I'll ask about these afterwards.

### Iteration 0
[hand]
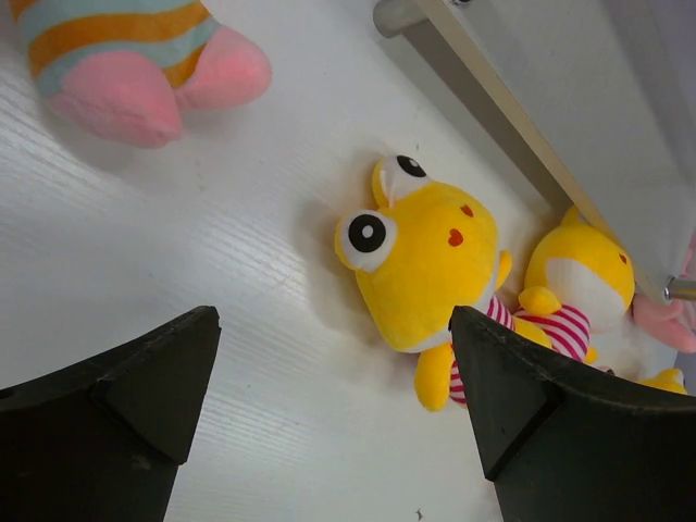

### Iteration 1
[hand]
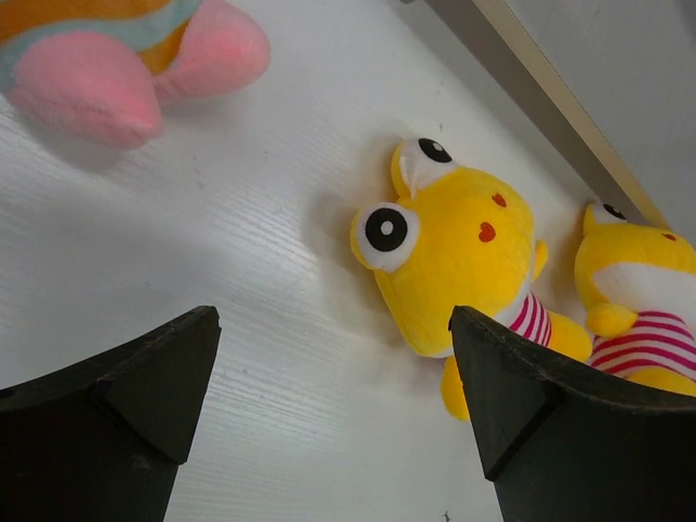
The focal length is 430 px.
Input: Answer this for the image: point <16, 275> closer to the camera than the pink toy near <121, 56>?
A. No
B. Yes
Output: A
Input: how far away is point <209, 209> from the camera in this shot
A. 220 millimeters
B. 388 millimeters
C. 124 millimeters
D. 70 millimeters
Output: A
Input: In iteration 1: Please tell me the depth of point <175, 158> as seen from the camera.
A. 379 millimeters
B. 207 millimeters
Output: B
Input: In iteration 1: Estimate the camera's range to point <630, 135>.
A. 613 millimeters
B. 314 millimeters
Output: B
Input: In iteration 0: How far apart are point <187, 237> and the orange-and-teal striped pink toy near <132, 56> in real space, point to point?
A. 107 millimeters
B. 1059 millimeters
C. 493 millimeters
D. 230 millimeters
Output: A
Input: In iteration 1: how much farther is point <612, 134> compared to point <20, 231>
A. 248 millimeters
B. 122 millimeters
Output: B
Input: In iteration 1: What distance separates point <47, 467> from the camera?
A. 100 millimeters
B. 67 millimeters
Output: B
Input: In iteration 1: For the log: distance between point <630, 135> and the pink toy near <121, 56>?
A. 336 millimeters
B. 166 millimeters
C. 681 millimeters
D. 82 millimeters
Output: A
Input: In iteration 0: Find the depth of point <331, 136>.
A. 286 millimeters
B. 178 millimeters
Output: A
